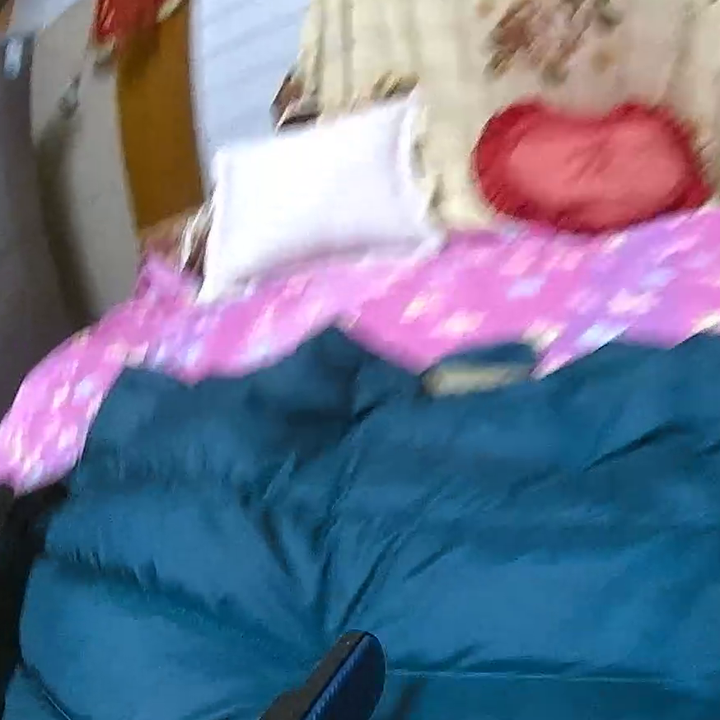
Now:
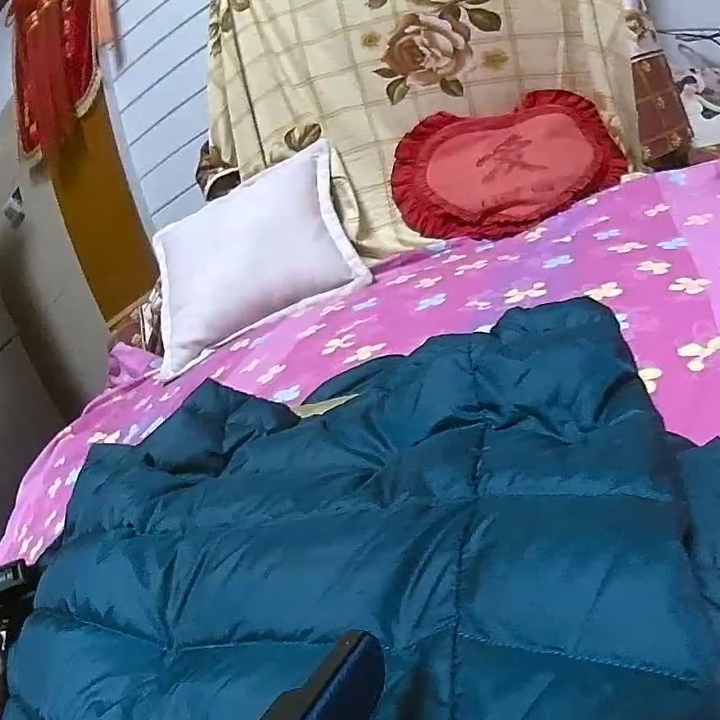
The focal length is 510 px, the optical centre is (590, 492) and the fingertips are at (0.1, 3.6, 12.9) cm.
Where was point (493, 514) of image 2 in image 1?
out of view
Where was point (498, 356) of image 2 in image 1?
[702, 378]
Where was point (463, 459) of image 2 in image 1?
[703, 481]
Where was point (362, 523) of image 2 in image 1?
[609, 540]
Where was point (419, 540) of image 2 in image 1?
[680, 566]
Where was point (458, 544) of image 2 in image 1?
out of view
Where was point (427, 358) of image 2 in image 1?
[615, 363]
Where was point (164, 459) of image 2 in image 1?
[277, 407]
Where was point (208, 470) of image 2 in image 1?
[329, 429]
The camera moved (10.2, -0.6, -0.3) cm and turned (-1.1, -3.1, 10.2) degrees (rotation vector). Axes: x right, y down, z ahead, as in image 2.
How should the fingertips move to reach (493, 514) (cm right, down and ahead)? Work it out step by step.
In image 1: out of view, so can't triangulate
Estimated depth: about 16.8 cm
Right of the camera = (x - centre x) * depth / focal length = (493 - 590) * 16.8 / 510 = -3.2 cm
Down from the camera = (y - centre y) * depth / focal length = (514 - 492) * 16.8 / 510 = 0.7 cm
Offset = (right, down, depth) - fingertips = (-3.2, 0.7, 16.8) - (0.1, 3.6, 12.9) = (-3.3, -2.9, 3.9) cm
Between the fingers? no
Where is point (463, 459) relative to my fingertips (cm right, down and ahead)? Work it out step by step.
In image 1: (703, 481)
Lens distortion: small
Corrected for the turn = (703, 481) rotated by (1.1, 3.1, -10.2) degrees = (728, 448)
Parallax in x = 728 - 463 = 265 px
Pixels from centre = 728 - 590 = 138 px
Depth = (focal length * move right - pixels from centre * move ahead) / parallax = (510 * 10.2 - 138 * (-0.3)) / 265 = (5202 - (-41.4)) / 265 = 5243.4 / 265 = 19.8 cm
Right of the camera: about -5.1 cm
Down from the camera: about -1.3 cm
Offset = (right, down, depth) - fingertips = (-5.1, -1.3, 19.8) - (0.1, 3.6, 12.9) = (-5.2, -4.9, 6.9) cm
Between the fingers? no
